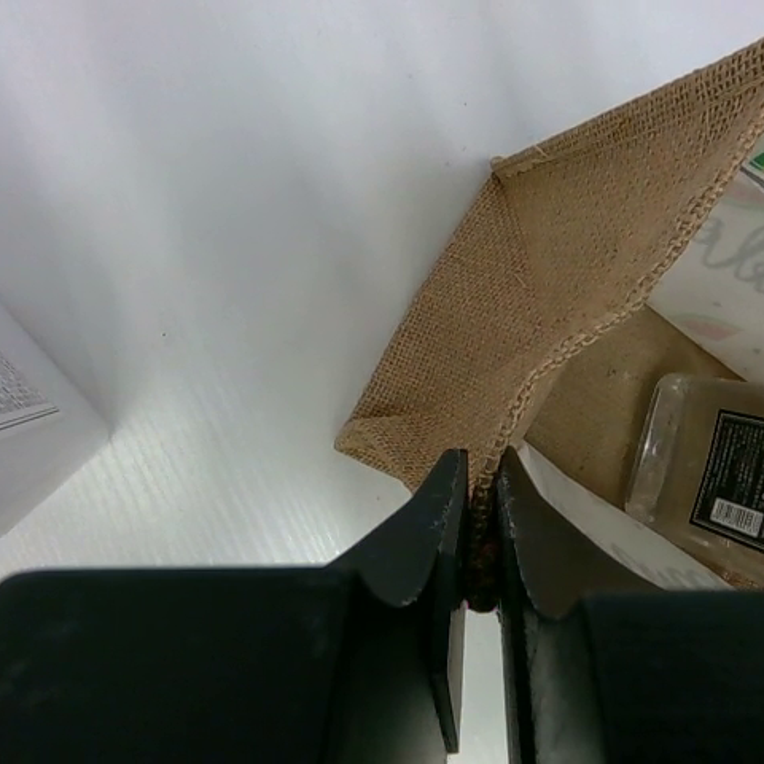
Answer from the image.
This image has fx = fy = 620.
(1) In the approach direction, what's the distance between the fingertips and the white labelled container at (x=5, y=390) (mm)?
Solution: 5 millimeters
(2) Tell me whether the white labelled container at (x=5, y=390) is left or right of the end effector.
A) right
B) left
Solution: B
